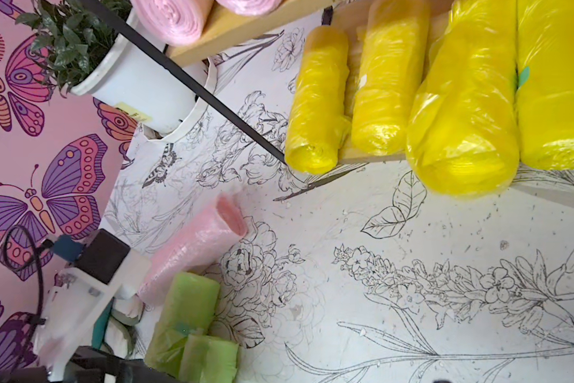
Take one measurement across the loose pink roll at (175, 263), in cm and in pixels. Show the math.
Actual span ≈ 14.7 cm
Edge pixels: (139, 296), (239, 207)
Span in pixels = sqrt((239 - 139)^2 + (296 - 207)^2) = 134 px
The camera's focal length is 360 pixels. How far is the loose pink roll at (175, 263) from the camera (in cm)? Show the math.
Distance from the camera = focal length * actual span / span in pixels = 360 * 14.7 / 134 = 39.5 cm
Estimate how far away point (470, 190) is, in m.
0.25
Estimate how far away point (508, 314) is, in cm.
23.6
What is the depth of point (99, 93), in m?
0.50
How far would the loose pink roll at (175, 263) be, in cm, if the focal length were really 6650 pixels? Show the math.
Distance from the camera = focal length * actual span / span in pixels = 6650 * 14.7 / 134 = 729.5 cm
